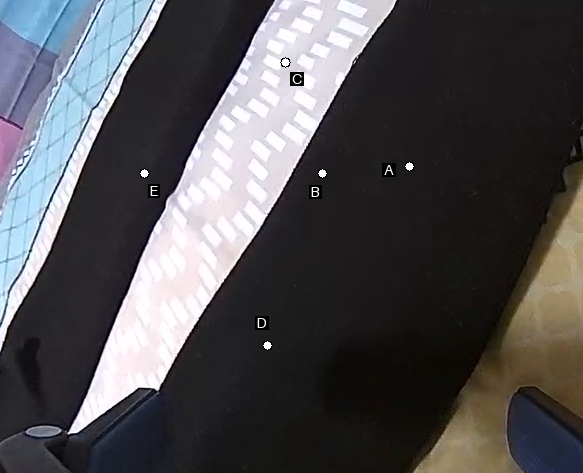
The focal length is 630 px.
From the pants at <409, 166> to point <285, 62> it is 0.107 m.
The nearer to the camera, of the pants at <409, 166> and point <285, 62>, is the pants at <409, 166>.
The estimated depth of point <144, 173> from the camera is 0.323 m.
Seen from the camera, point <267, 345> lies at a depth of 0.203 m.
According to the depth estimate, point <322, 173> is 0.210 m from the camera.
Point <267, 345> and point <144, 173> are 0.153 m apart.
